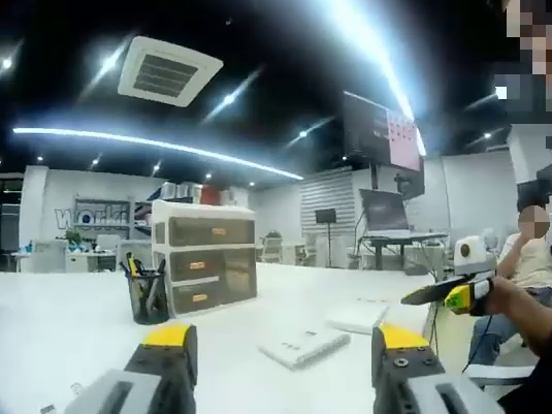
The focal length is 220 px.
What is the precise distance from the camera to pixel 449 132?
309.5 centimetres

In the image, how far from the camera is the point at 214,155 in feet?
13.934

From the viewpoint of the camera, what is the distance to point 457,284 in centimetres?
24.7

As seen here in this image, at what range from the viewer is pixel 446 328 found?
4.243ft

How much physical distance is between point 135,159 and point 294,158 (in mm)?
3667

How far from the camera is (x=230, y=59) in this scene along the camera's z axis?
1994mm

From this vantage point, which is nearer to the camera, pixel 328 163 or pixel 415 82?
pixel 415 82

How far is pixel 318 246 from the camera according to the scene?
16.217ft

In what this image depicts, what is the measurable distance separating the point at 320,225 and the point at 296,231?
0.672 m

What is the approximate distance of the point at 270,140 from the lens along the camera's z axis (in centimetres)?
407.8

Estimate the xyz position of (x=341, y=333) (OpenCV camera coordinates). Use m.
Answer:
(0.095, 0.185, 0.270)

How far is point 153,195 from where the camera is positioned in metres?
4.755

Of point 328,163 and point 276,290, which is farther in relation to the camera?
point 328,163

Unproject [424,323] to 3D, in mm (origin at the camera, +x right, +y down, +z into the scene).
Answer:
(254, 194, 268)

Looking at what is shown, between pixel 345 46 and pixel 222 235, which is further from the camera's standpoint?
pixel 345 46

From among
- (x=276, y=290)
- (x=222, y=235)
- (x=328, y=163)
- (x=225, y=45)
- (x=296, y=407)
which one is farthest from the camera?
(x=328, y=163)

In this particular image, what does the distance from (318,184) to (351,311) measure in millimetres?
5269

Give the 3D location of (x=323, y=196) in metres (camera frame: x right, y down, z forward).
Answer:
(1.186, -0.265, 5.375)

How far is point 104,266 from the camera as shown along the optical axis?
7.333 feet

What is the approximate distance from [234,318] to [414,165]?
4.044 ft

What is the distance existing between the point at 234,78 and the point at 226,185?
405.3 cm

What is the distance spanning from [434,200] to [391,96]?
2.591 meters

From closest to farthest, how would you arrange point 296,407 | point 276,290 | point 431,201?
point 296,407 → point 276,290 → point 431,201
